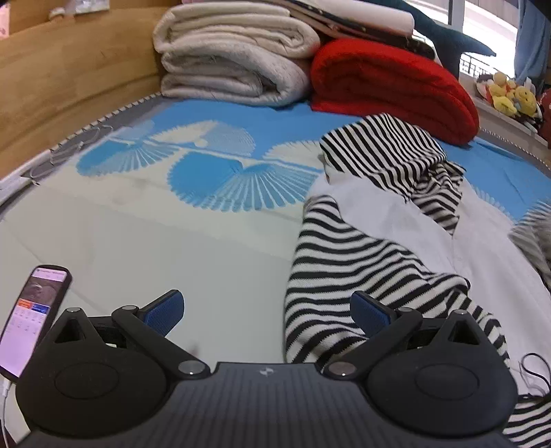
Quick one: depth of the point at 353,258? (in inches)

Approximately 10.3 inches.

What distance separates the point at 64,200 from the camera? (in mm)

It's 363 millimeters away.

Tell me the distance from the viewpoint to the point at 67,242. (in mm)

291 millimeters.

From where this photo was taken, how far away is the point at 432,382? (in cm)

Close to 4.6 centimeters.

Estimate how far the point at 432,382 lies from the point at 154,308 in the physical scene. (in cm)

My estimate is 10.8 centimeters.

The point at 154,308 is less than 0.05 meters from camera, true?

no

